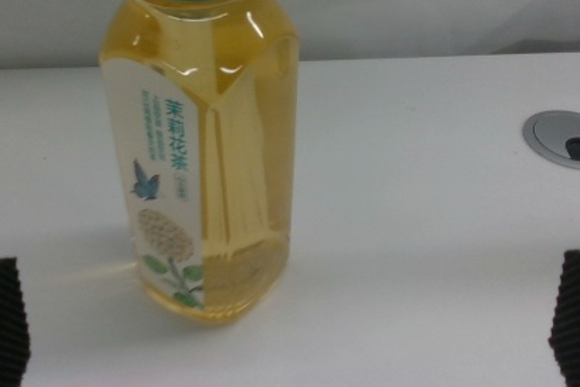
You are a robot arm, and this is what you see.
Question: How should I move, left or right, to get my gripper in line with the small grey round grommet at (573, 141)?
Answer: right

Question: What planar move lines the claw up with the bottle at (201, 131), no forward motion? A rough figure will do. Say it as you would aloud.
Answer: one inch to the left and zero inches up

Question: 2 inches forward along the gripper axis — would that still leave it short of the bottle at (201, 131)? Answer yes or no.
Answer: yes

Question: Determine the axial distance between the fingertips and the small grey round grommet at (573, 141). A rough figure will do. Say it as you would aloud.
Answer: ten inches

